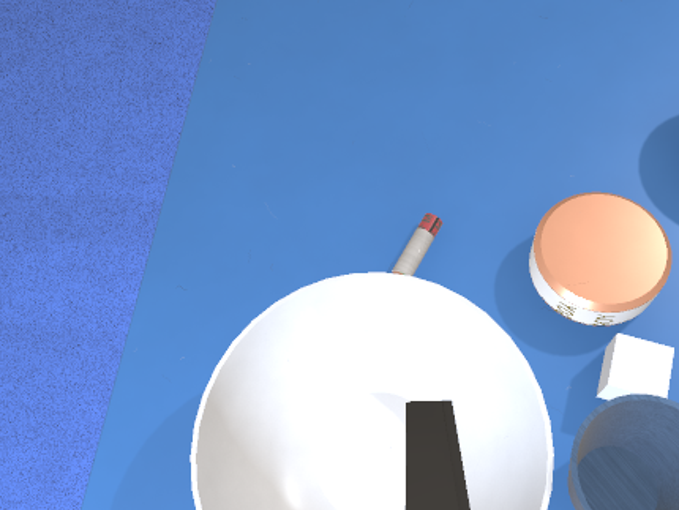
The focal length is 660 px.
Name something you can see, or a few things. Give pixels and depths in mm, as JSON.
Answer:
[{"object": "battery", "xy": [417, 245], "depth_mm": 455}, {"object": "bowl", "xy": [341, 416], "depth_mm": 424}, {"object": "cube", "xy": [635, 368], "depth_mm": 381}, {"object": "can", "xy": [599, 258], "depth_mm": 410}, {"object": "cup", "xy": [651, 472], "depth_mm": 384}]

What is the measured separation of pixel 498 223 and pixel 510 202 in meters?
0.02

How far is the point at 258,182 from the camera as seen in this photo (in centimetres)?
51.2

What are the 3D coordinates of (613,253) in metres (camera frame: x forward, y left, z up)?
(0.410, -0.173, 0.001)

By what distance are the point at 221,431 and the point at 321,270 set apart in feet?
0.45

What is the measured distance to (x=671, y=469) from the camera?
14.23 inches

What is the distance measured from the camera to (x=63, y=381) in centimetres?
136.4

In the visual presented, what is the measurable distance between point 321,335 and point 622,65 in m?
0.32

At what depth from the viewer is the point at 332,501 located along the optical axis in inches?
15.90

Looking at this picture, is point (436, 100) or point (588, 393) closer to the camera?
point (588, 393)

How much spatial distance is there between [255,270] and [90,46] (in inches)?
59.45

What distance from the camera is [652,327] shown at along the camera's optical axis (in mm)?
422

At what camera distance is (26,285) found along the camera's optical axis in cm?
147.2

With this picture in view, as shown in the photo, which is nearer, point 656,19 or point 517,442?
point 517,442

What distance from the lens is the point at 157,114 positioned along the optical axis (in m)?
1.62

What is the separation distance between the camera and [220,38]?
581 mm

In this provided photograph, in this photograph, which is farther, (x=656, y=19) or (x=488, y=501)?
(x=656, y=19)

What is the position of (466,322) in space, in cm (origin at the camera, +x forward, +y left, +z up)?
(38.8, -7.5, -4.0)
